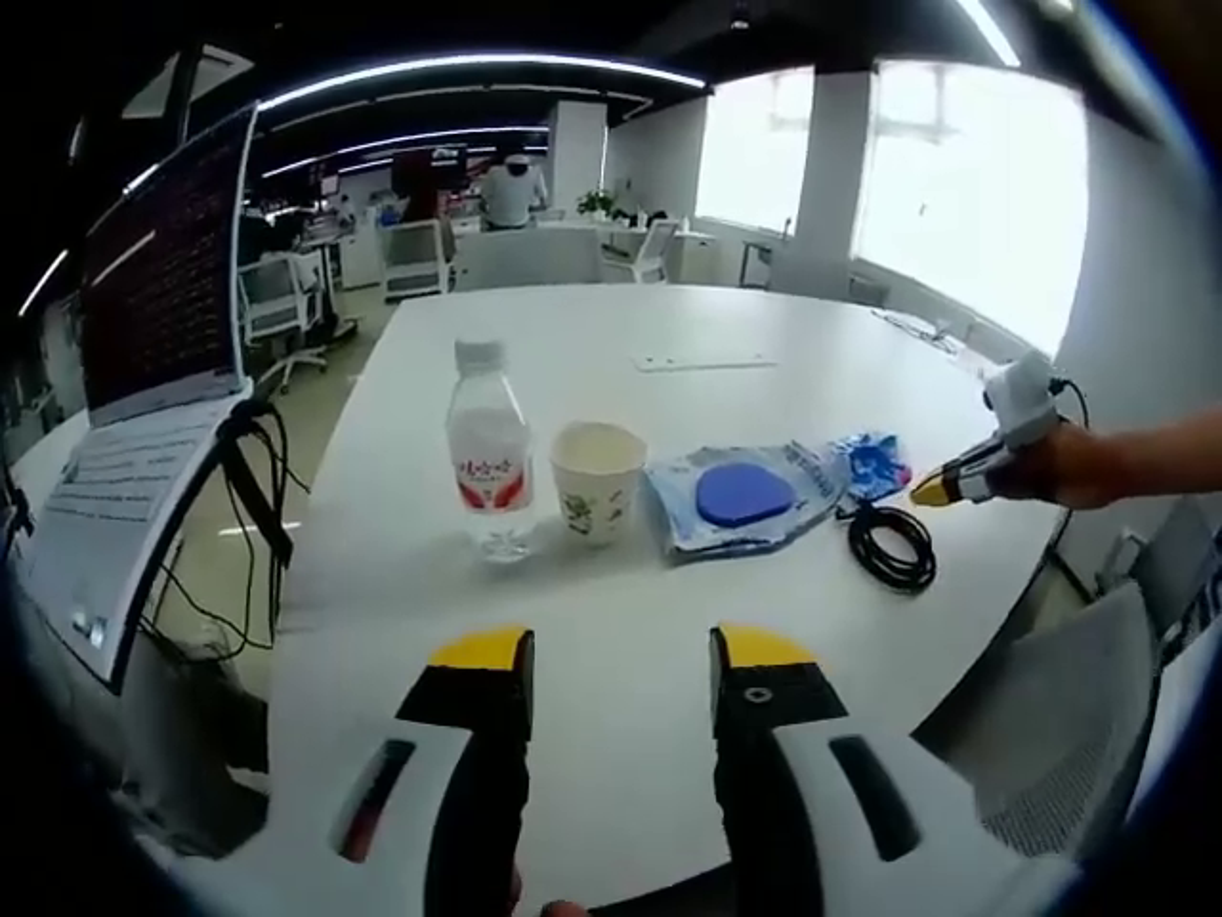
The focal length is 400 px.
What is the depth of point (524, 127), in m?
4.749
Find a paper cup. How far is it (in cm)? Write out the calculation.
Pixel: (596, 457)
Endpoints: (574, 538), (607, 424)
Size in the image = sqrt((607 - 574)**2 + (538 - 424)**2) = 119 px
Real size ~ 9.4 cm
Distance = focal length * real size / size in the image = 400 * 9.4 / 119 = 31.6 cm
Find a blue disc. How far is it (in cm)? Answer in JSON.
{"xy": [739, 495], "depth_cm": 37.0}
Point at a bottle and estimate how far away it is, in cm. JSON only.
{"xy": [485, 425], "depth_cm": 22.8}
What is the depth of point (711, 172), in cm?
368.3
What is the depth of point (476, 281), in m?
1.064
